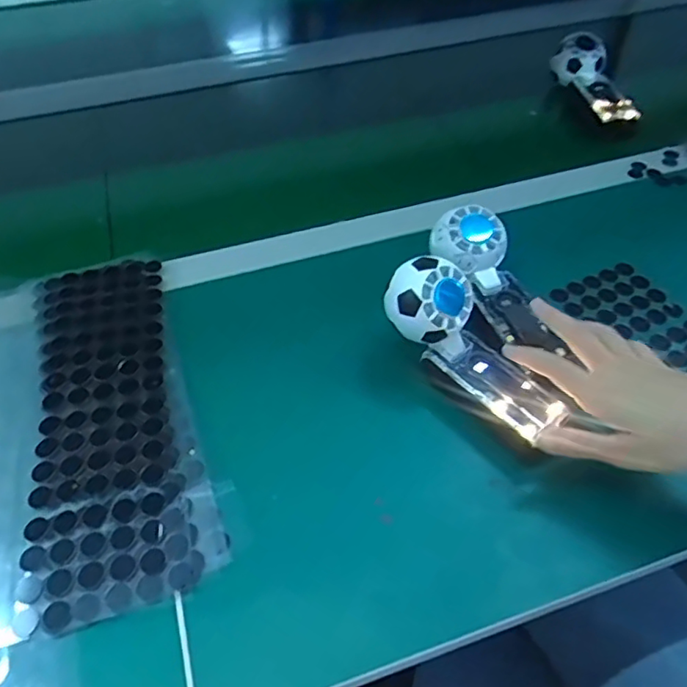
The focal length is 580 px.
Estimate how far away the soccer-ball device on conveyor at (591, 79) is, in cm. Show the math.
Edge pixels: (568, 34), (615, 123)
Physical span ≈ 12.2 cm
Apparent span = √((615 - 568)² + (123 - 34)²) = 101 px
Distance from the camera = focal length · physical span / apparent span = 580 · 12.2 / 101 = 70.1 cm
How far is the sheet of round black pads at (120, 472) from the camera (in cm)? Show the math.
Edge pixels: (48, 278), (130, 611)
Physical span ≈ 25.9 cm
Apparent span = √((130 - 48)² + (611 - 278)²) = 343 px
Distance from the camera = focal length · physical span / apparent span = 580 · 25.9 / 343 = 43.8 cm
